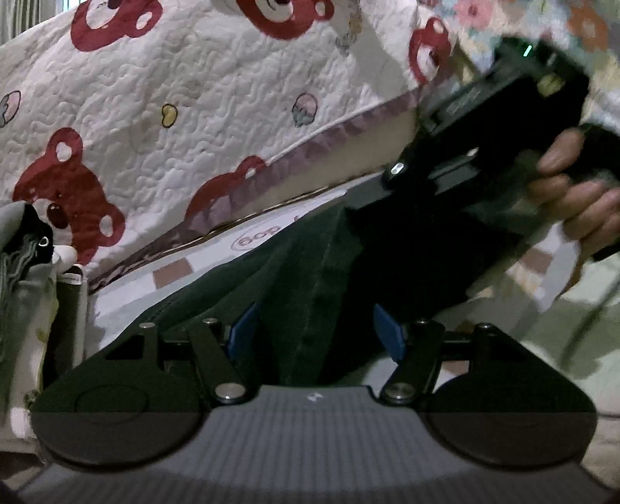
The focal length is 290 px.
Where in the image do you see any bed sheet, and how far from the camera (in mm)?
<171, 271>, 446 mm
